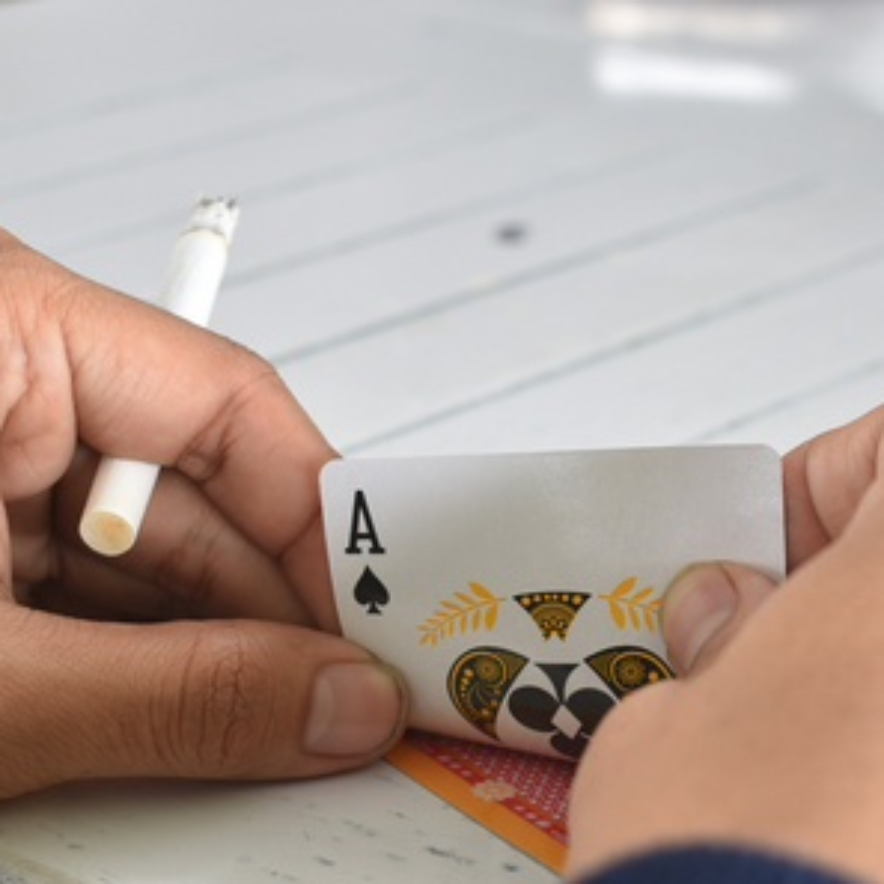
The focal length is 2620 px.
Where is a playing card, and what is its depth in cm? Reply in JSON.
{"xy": [537, 572], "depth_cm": 36.5}
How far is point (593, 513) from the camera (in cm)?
36.0
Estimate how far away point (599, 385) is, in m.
0.49
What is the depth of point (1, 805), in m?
0.37
